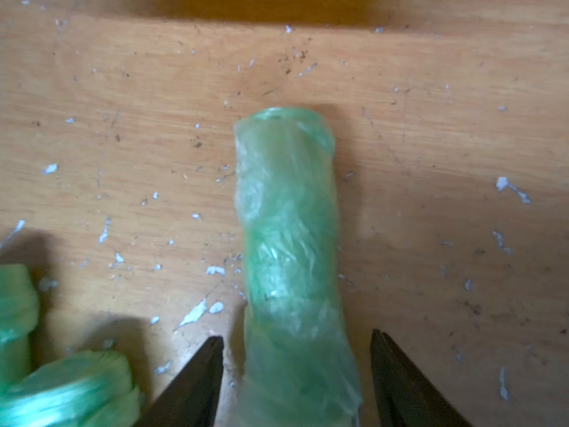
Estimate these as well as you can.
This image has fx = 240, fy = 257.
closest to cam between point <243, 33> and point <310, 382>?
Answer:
Point <310, 382>.
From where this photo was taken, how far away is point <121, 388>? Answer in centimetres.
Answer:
9.3 cm.
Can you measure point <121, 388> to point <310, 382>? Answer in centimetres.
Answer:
7.6 cm.
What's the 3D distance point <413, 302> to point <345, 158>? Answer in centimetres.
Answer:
6.7 cm.
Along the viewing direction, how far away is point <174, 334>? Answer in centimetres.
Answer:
10.9 cm.
